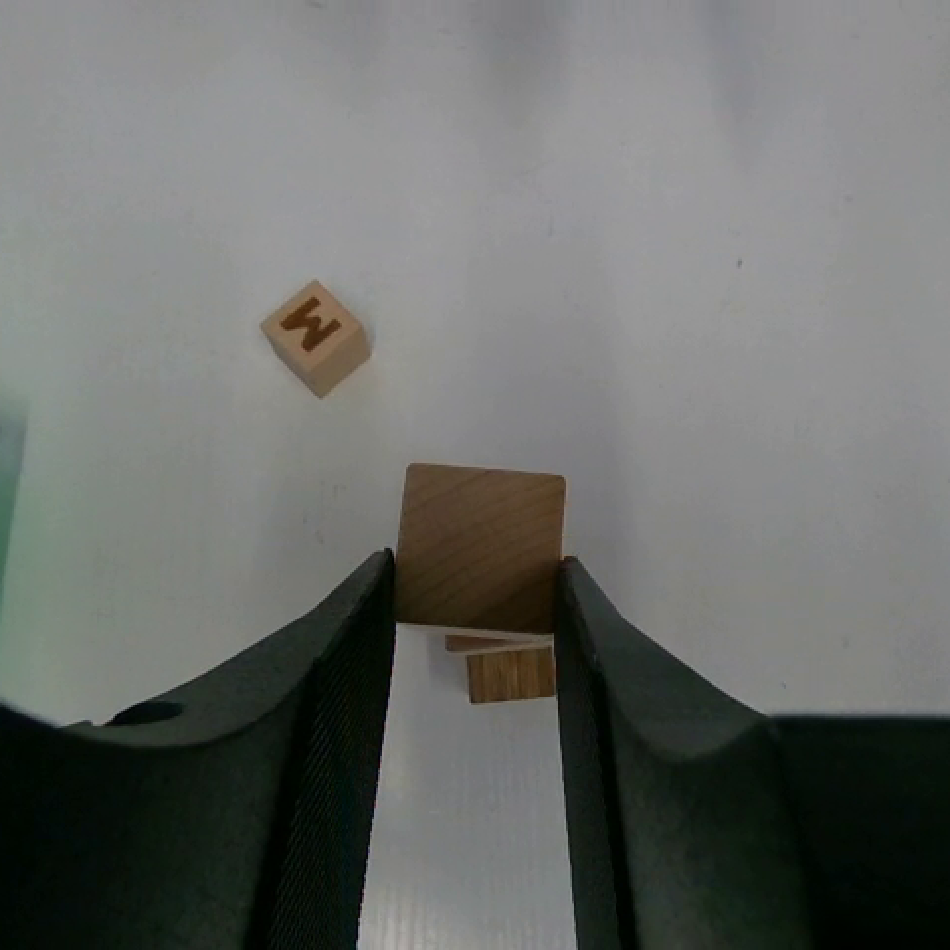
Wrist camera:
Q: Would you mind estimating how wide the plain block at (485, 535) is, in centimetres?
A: Approximately 2.9 cm.
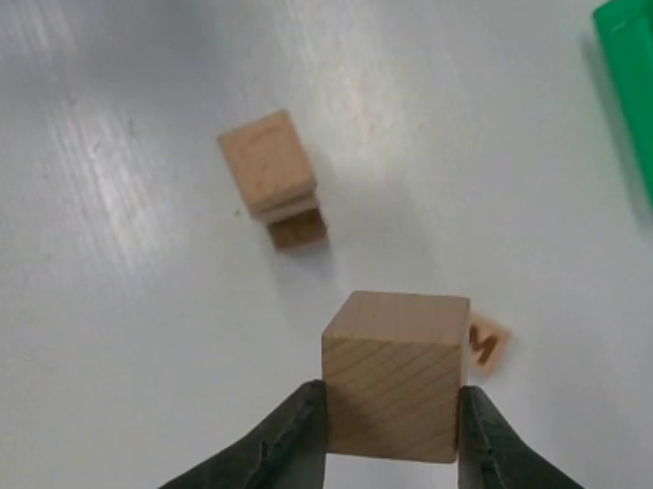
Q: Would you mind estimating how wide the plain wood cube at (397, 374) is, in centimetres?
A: Approximately 3.0 cm.
